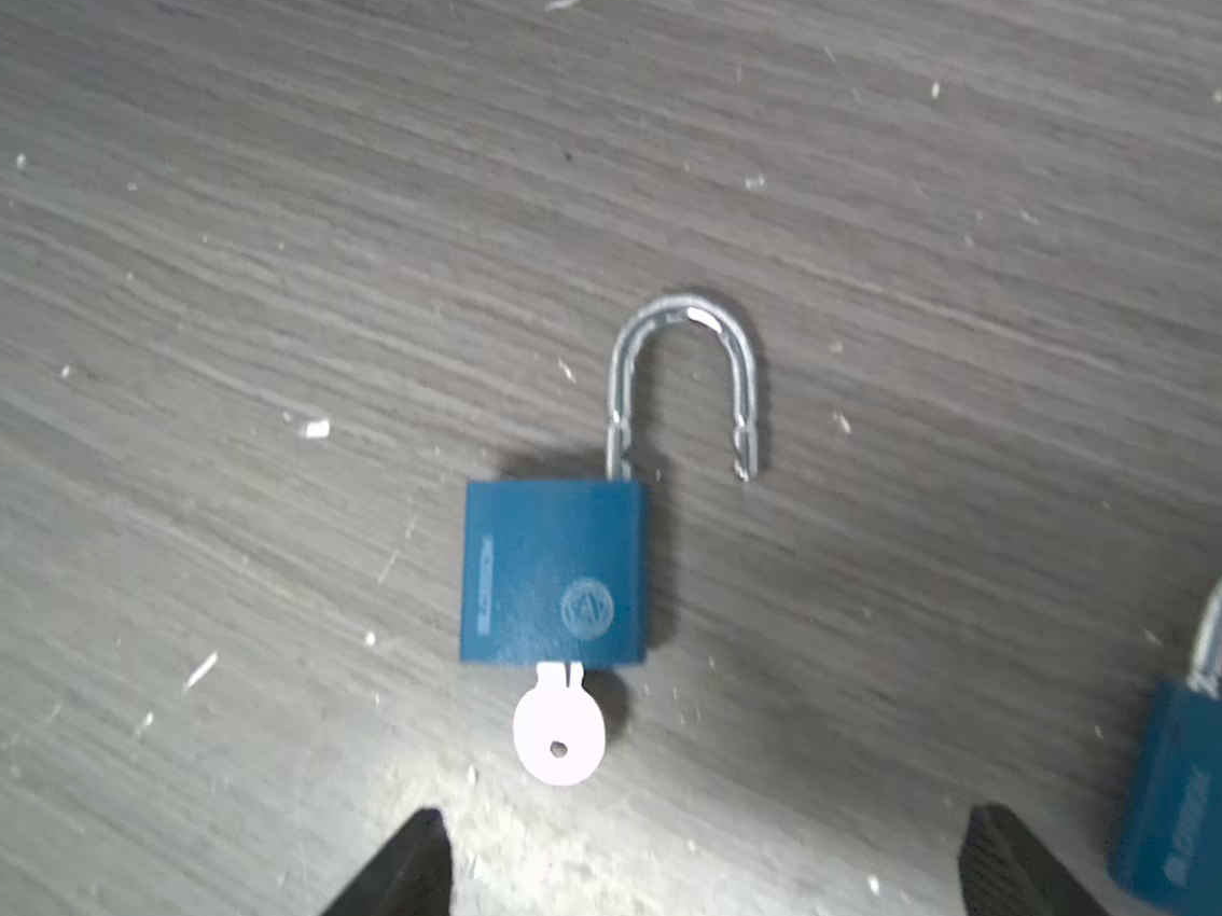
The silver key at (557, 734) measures 0.019 m across.
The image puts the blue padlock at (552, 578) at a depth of 0.141 m.
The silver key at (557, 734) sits 0.145 m from the camera.
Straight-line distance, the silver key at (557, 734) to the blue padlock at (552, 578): 0.030 m.
